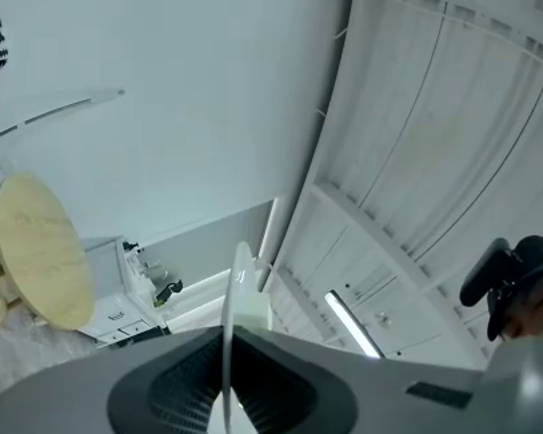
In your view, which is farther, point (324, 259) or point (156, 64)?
point (324, 259)

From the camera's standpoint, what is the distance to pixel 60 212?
563 mm

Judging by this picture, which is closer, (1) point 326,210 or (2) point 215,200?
(2) point 215,200

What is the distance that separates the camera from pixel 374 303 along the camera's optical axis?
211.7 centimetres

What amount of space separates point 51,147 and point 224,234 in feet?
6.32

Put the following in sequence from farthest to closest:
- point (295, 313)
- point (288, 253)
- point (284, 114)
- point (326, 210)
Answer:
point (295, 313)
point (288, 253)
point (326, 210)
point (284, 114)

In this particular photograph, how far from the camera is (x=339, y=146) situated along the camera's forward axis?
6.365 feet

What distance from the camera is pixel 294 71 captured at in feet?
4.38

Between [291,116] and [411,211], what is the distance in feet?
4.13

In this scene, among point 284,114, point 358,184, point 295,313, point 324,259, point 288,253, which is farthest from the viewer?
point 295,313

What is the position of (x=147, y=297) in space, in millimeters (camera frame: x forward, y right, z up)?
(1670, -1228, -816)

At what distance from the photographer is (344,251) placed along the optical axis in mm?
2291

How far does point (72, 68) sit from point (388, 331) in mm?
3342

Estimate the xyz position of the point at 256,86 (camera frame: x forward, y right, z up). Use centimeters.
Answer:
(124.0, -6.7, 88.5)

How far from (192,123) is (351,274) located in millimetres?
2221

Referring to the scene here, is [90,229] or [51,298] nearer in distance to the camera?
[51,298]

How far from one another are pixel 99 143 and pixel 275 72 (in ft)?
3.98

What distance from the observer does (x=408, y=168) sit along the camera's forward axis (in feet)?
4.95

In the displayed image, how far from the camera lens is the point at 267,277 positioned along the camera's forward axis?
12.345 feet

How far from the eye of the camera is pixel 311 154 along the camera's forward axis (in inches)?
83.64

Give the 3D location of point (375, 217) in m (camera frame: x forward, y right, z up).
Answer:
(1.880, 0.992, 0.008)

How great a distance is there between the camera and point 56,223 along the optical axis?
0.50 metres

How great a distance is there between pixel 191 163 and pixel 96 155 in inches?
24.48
